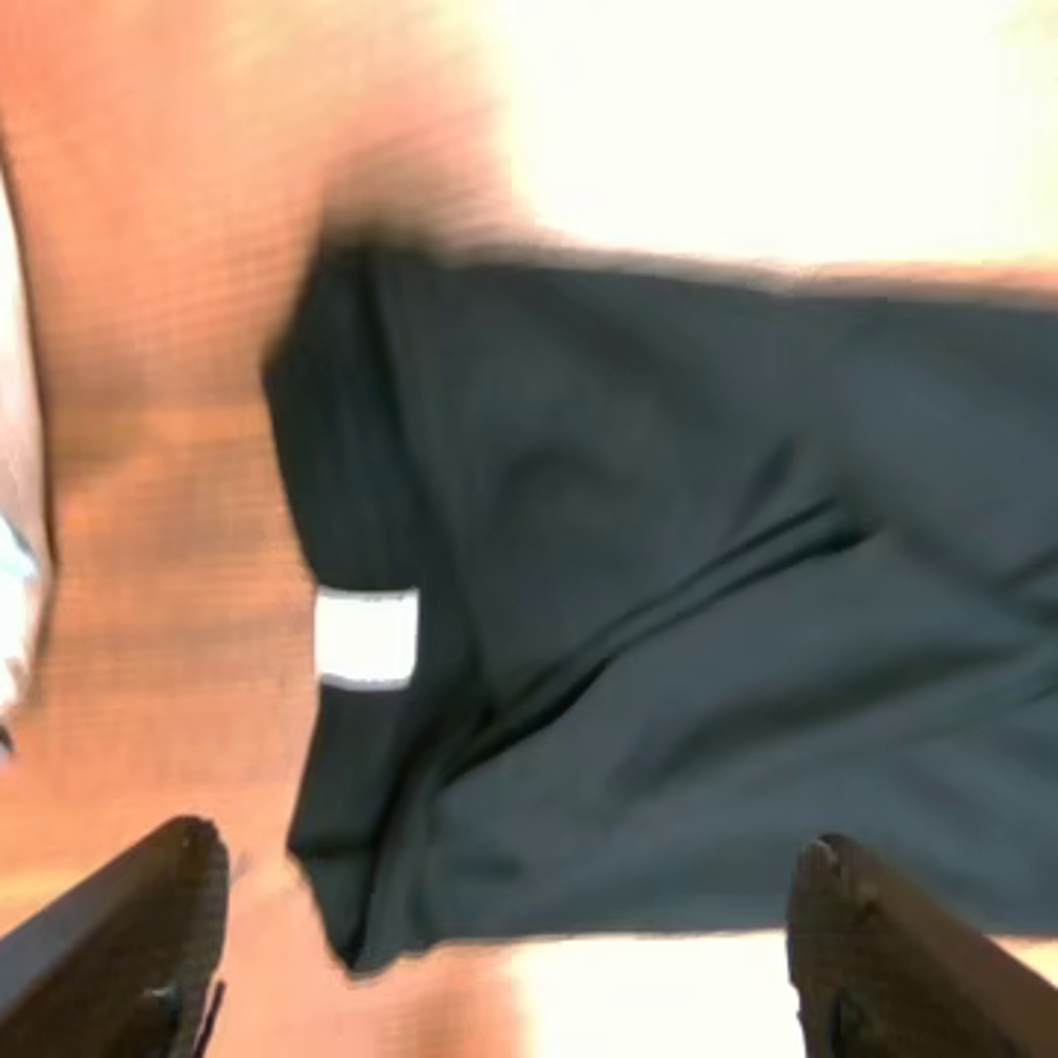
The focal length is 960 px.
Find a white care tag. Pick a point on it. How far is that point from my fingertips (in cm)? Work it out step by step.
Where the fingertips would meet: at (503, 869), depth ≈ 9.5 cm
White care tag: at (365, 621), depth ≈ 30.6 cm
Forward = object depth - fingertip depth = 30.6 - 9.5 = 21.1 cm
Right of the fingertips ≈ -4.6 cm
Down from the fingertips ≈ -0.5 cm
Total distance = √(forward² + right² + down²) = √(21.1² + (-4.6)² + (-0.5)²) = 21.6 cm
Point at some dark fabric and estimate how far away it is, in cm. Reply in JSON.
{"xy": [944, 577], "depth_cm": 31.0}
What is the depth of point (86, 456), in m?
0.298
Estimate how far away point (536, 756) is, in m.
0.317
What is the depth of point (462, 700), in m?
0.320
